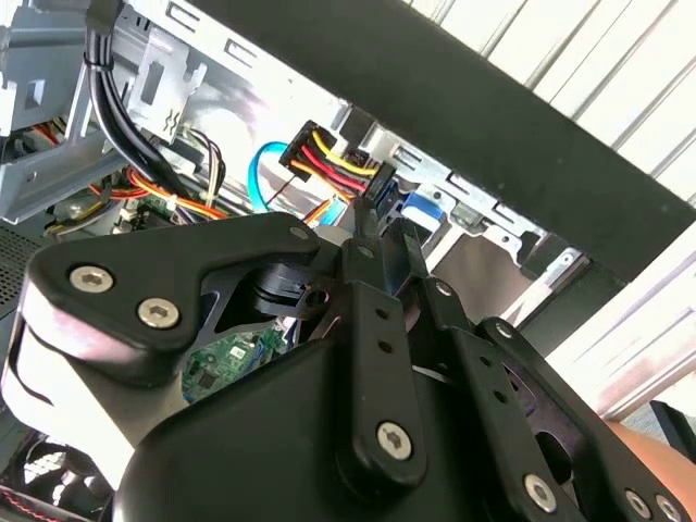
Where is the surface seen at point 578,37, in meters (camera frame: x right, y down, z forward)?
(0.154, -0.147, 0.283)

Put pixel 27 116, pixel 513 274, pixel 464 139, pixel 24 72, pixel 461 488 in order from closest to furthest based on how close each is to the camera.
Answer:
pixel 461 488
pixel 464 139
pixel 513 274
pixel 24 72
pixel 27 116

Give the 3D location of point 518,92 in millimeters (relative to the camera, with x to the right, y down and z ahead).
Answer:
(57, -56, 143)

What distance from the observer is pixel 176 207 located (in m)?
0.274

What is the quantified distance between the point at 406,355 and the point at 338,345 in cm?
1.3

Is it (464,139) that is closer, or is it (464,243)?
(464,139)

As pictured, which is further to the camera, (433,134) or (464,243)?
(464,243)

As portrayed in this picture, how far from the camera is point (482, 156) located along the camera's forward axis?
0.154 m

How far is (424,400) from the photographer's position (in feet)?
0.277

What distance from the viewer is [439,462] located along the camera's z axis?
0.072 m

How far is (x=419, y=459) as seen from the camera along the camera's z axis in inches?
2.46

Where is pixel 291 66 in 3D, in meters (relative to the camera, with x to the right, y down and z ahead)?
(-0.019, -0.066, 0.148)

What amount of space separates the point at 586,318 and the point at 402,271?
99mm

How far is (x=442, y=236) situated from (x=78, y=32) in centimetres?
26.1

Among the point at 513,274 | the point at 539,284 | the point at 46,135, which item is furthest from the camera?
the point at 46,135

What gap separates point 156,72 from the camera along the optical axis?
261mm

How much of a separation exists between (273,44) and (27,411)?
0.126 m

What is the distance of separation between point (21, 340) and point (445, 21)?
0.296 metres

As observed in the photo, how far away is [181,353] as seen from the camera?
0.069 metres

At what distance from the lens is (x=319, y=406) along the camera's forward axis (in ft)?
0.235

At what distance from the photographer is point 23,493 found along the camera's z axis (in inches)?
12.75

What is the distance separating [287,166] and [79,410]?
0.135 m

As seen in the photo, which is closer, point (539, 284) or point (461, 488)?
point (461, 488)
